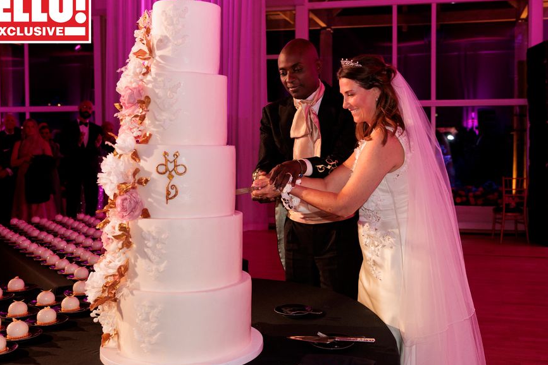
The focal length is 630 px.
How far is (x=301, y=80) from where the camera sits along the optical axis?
118 inches

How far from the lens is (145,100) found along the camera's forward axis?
1639mm

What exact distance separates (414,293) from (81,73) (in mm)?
9111

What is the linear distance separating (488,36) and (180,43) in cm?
839

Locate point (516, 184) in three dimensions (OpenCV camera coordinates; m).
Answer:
(3.32, 0.03, 8.67)

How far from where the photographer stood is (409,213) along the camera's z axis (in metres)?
2.26

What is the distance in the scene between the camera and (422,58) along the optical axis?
359 inches

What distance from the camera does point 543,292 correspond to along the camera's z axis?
5191mm

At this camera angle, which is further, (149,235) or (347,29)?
(347,29)

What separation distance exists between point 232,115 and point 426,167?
6.56 m

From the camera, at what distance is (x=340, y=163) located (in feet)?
9.26

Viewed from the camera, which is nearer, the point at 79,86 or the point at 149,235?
the point at 149,235

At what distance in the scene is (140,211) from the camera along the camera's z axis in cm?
163

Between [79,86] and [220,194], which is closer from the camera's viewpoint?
[220,194]

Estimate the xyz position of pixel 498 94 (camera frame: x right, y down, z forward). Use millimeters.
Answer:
(3176, -1250, 8912)

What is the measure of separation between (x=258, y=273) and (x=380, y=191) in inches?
138

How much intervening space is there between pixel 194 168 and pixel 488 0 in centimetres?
802

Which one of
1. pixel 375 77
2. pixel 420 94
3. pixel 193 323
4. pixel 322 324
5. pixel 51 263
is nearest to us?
pixel 193 323

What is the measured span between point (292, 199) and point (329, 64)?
23.7 feet

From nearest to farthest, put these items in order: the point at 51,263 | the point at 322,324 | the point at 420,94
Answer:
the point at 322,324 → the point at 51,263 → the point at 420,94

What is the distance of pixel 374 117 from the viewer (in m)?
2.32

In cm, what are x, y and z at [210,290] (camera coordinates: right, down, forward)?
(-17, 28, 163)

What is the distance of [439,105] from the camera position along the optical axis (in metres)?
8.89
